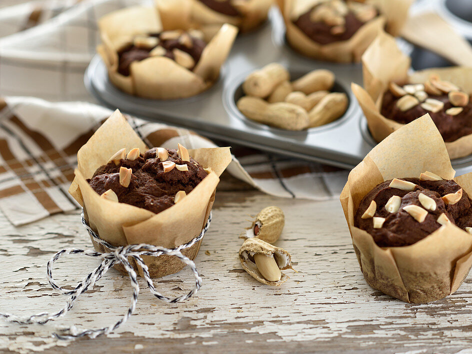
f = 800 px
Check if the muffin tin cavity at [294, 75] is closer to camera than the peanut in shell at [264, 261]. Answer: no
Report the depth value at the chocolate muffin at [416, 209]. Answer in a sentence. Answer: The camera is 38 centimetres from the chocolate muffin at [416, 209].
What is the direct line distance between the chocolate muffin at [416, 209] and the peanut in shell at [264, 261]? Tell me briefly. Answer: Roughly 8 centimetres.
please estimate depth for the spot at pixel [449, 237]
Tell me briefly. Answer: 36 centimetres or so.
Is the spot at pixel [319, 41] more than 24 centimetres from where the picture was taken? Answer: yes
